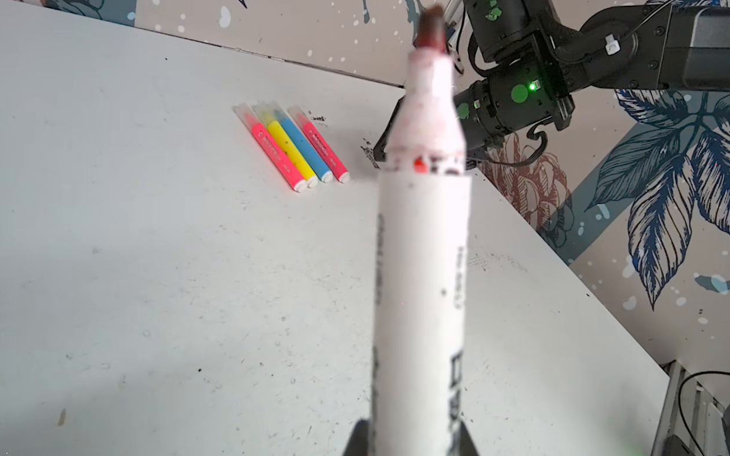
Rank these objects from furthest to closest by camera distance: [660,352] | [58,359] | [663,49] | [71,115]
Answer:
[660,352]
[71,115]
[663,49]
[58,359]

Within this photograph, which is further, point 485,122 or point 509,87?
point 485,122

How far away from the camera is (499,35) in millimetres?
335

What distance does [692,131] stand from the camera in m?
0.554

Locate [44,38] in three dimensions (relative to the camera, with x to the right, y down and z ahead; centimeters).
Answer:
(-30.7, -17.3, 41.2)

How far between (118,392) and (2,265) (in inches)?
4.04

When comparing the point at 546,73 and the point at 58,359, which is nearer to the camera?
the point at 58,359

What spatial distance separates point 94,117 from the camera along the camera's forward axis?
0.377 m

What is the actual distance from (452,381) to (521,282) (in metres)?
0.534

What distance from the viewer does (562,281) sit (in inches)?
24.01

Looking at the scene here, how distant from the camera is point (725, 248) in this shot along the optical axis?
1.792 feet

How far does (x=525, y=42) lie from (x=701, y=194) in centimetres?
45.7

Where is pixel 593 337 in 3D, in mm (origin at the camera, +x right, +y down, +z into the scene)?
(329, 146, 539)

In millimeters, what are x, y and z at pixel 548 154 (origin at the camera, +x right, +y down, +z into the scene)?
(356, -133, 721)

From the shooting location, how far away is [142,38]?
498 millimetres

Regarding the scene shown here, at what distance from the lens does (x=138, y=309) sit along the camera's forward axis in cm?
28.0

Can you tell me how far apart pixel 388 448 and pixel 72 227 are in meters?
0.313

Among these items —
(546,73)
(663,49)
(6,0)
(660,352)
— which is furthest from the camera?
(660,352)

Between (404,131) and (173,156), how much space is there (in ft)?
1.249

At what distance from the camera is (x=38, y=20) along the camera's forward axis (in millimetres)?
426

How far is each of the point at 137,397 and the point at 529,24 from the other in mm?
381

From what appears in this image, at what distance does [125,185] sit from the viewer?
34.2 cm
